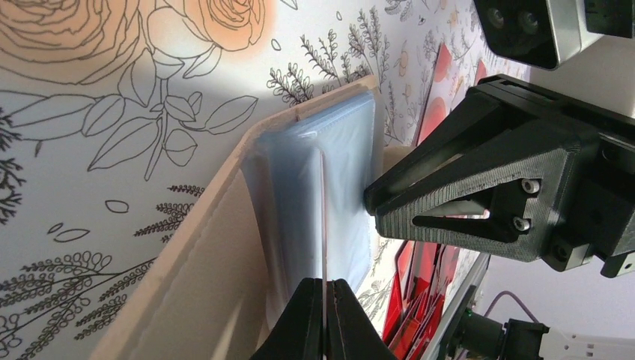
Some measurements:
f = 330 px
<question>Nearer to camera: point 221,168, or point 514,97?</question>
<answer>Pretty sure it's point 221,168.</answer>
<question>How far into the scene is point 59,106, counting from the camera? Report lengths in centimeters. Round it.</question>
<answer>6 cm, roughly.</answer>
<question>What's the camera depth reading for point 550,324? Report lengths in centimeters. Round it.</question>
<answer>75 cm.</answer>
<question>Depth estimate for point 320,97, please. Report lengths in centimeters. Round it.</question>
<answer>13 cm from the camera.</answer>
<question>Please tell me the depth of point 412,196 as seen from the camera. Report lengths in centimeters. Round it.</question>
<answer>14 cm.</answer>
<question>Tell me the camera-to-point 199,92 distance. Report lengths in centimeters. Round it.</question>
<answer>It's about 9 cm away.</answer>
